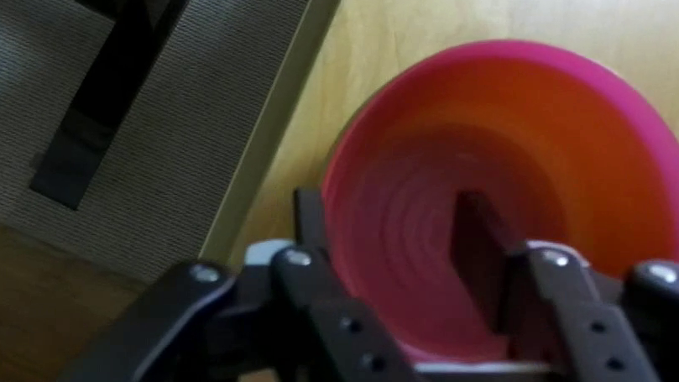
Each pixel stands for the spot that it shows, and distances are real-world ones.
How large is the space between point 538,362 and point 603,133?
0.119m

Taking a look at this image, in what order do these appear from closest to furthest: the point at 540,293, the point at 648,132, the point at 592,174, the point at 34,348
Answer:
the point at 540,293 → the point at 648,132 → the point at 592,174 → the point at 34,348

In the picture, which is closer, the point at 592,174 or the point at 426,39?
the point at 592,174

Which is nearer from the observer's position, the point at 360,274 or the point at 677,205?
the point at 677,205

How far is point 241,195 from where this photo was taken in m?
0.245

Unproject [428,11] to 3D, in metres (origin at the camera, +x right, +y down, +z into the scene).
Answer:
(0.034, -0.070, 0.242)

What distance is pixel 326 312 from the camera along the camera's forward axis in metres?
0.100

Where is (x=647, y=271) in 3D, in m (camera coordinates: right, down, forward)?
(0.059, 0.015, 0.126)

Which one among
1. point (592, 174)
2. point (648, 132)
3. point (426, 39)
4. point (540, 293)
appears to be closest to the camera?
point (540, 293)

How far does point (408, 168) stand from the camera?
8.95 inches

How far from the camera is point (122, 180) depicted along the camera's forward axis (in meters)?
0.951

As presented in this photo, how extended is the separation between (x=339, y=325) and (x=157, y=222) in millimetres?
915

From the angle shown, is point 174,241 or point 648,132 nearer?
point 648,132

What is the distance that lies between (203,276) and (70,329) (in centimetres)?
94.0

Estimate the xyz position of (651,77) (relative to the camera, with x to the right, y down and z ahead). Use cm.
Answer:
(12.5, -4.6, 26.1)

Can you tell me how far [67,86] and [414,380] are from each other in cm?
97.3

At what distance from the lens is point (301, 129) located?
0.230m

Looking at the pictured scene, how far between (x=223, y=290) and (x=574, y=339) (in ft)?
0.192

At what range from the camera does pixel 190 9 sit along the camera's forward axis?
977 mm

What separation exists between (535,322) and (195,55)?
93.3 cm

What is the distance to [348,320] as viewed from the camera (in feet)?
0.323

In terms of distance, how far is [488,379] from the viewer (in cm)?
9.7

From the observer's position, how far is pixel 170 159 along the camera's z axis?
0.967 metres
